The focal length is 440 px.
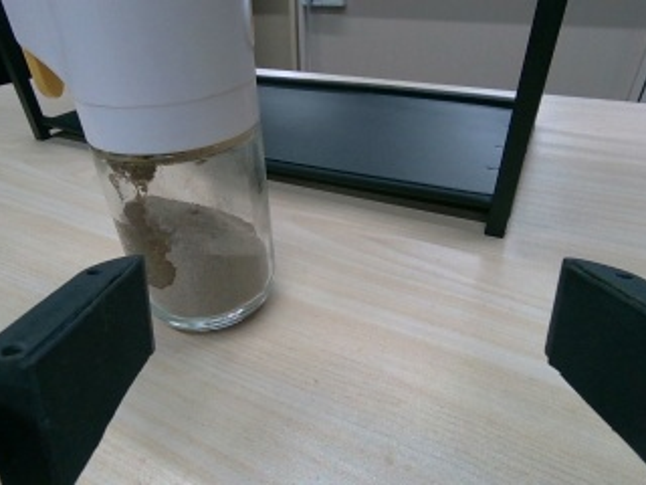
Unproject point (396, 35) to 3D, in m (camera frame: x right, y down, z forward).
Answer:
(0.226, -0.638, 1.357)

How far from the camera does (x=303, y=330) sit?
248 millimetres

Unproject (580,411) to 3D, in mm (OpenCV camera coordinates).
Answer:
(119, 78, 207)

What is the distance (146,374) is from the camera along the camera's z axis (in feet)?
0.723

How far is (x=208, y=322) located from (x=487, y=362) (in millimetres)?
148

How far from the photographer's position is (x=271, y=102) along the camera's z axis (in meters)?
0.558

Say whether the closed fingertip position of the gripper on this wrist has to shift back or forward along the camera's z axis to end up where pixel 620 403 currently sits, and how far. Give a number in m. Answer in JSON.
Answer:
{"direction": "back", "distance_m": 0.033}

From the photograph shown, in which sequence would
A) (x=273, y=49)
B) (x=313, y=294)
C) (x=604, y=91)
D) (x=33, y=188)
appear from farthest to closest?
1. (x=273, y=49)
2. (x=604, y=91)
3. (x=33, y=188)
4. (x=313, y=294)

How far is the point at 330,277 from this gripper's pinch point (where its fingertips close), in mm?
175

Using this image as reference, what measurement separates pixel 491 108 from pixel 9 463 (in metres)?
0.562

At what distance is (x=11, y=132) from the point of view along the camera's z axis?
526 mm

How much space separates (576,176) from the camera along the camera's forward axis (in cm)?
41.3

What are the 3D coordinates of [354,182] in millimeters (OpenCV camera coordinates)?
(26, -50, 370)

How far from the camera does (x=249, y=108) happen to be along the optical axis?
19.2 cm

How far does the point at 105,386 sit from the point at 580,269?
9.2cm

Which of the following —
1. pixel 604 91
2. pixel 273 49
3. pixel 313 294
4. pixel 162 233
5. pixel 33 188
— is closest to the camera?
pixel 162 233

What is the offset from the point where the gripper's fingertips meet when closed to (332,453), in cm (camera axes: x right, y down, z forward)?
(-0.1, 8.4, 7.5)

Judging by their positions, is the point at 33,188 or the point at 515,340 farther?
the point at 33,188

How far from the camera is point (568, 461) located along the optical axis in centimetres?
18.7

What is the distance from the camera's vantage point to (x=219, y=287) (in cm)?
22.4

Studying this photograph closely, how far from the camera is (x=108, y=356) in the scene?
0.077 metres

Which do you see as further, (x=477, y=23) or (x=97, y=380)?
(x=477, y=23)

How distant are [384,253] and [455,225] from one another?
0.070 meters

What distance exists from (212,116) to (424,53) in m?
1.334

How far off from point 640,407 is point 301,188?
0.334 meters

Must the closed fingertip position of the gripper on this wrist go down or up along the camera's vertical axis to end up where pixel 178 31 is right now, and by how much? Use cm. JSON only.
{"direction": "up", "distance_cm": 8.2}

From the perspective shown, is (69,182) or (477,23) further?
(477,23)
